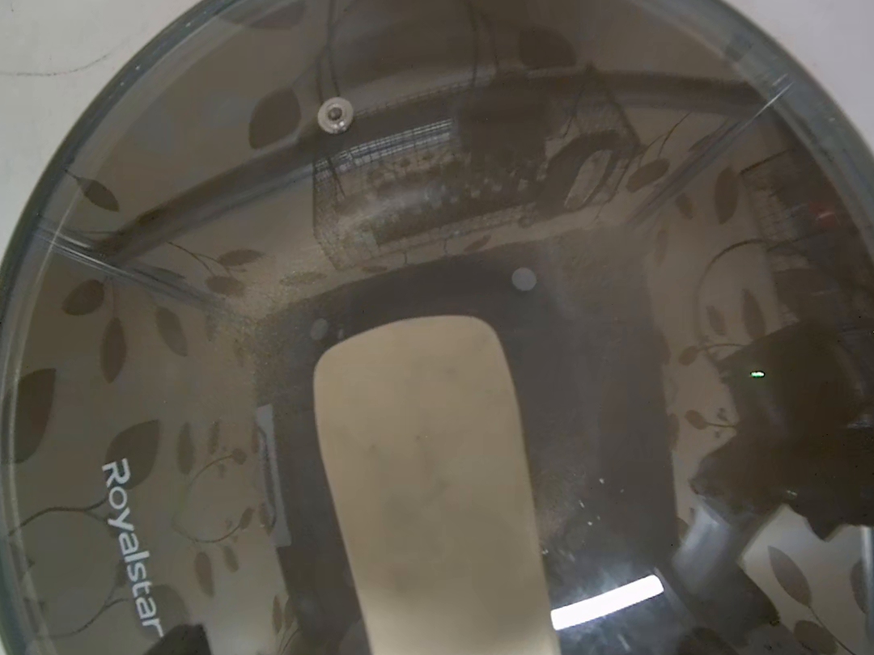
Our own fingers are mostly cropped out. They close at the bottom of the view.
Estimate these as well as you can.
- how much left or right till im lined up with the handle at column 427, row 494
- 3 mm to the left, approximately.
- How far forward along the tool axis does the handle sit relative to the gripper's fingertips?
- 23 mm.
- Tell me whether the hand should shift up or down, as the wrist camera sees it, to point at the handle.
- Up in the wrist-cam view.
